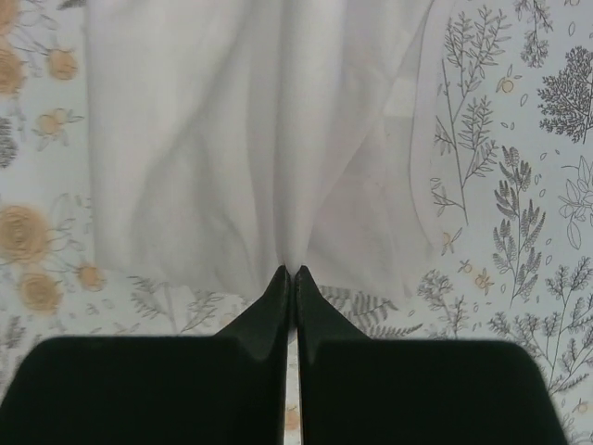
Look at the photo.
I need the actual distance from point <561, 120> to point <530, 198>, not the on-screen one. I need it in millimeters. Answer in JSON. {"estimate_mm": 54}
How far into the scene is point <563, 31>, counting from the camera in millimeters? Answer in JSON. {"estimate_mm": 230}
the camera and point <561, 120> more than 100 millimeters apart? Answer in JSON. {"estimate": true}
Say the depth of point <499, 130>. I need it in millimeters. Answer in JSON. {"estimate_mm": 239}
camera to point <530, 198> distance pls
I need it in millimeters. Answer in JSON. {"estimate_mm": 246}
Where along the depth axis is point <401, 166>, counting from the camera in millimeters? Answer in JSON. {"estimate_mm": 241}
